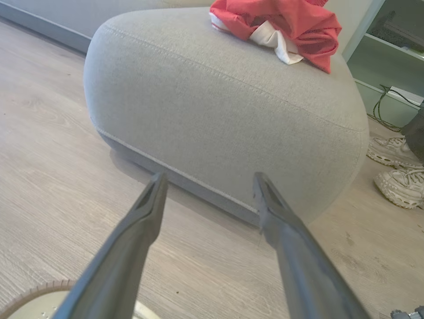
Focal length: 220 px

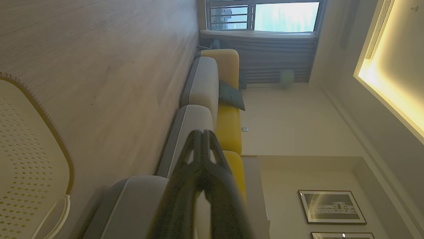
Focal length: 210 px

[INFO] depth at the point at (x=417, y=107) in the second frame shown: 251.4 cm
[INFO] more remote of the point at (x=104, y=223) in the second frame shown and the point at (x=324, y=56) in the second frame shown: The point at (x=324, y=56) in the second frame shown
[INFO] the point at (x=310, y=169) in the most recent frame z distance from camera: 294.0 cm
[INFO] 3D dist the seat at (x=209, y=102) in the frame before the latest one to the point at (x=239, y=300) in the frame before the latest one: 38.7 cm
